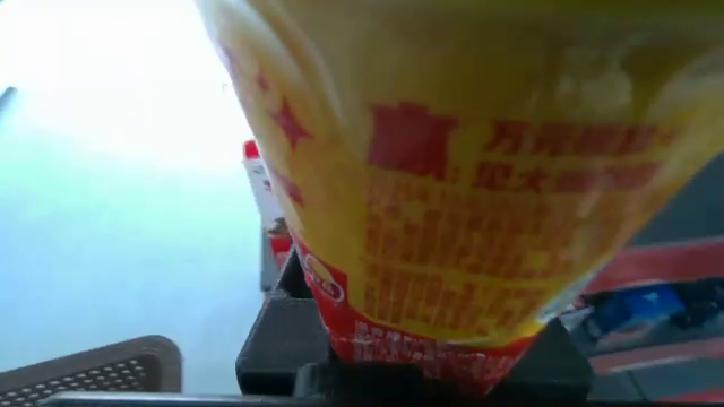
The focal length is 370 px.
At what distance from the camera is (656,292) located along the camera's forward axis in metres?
0.407

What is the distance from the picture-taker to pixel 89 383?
1.123ft

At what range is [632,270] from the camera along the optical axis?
1.288 ft

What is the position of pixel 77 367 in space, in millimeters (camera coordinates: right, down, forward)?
(-252, 143, 330)

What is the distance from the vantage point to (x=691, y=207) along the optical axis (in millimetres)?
425

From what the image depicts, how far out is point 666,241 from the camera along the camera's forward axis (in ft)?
1.268

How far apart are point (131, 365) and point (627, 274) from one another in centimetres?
50.1

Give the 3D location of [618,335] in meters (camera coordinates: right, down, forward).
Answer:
(0.289, 0.144, 0.418)

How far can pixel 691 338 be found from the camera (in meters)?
0.434

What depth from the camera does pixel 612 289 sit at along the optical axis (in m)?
0.405

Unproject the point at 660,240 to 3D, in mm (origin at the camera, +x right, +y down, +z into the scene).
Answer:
(310, 35, 387)

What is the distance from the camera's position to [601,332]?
429 mm

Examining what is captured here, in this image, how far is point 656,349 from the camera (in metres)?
0.440
